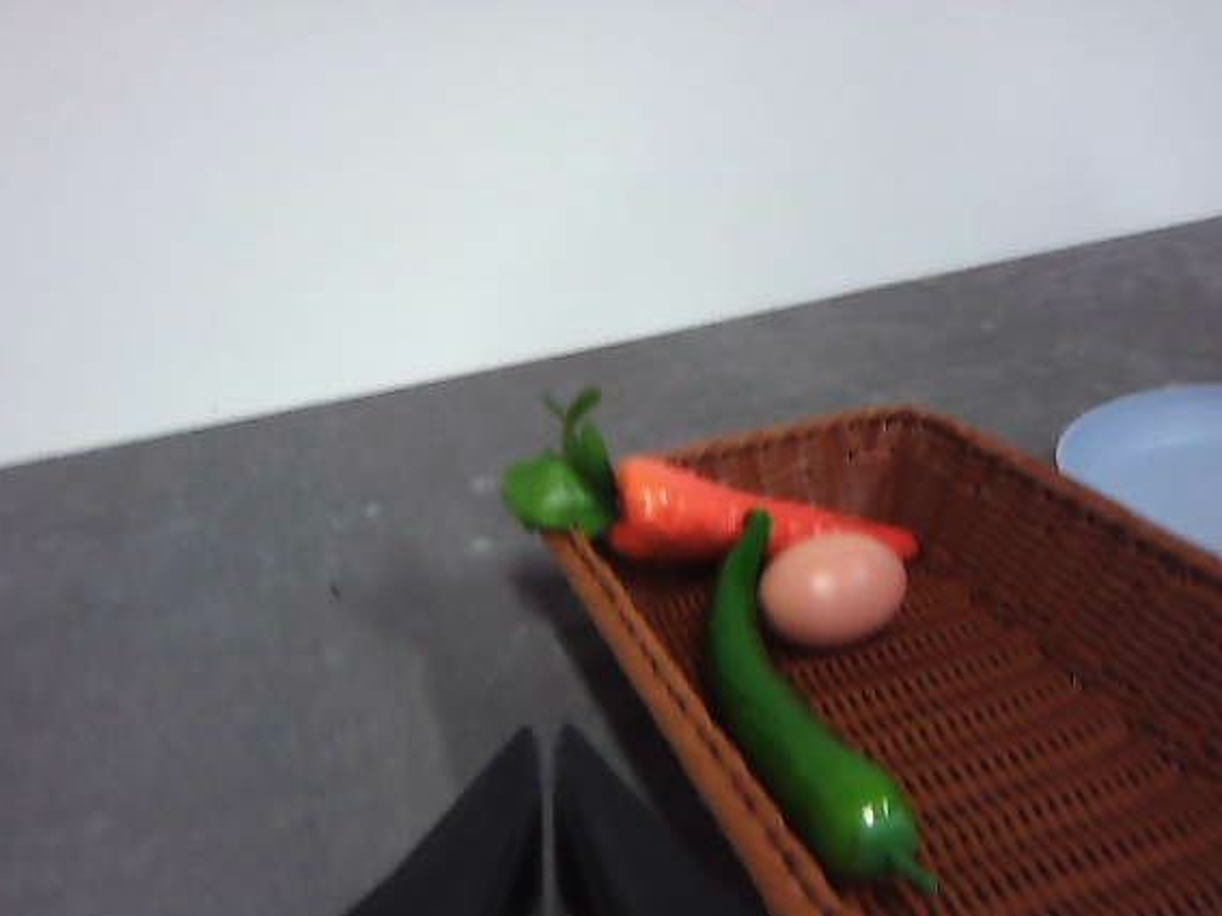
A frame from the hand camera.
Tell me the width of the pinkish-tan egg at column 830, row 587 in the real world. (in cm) 5.4 cm
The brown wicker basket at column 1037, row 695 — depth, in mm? 354 mm
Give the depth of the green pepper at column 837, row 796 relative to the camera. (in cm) 27.4 cm
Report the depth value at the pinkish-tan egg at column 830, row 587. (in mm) 369 mm
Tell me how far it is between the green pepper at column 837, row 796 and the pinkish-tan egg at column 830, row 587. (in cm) 11.0 cm
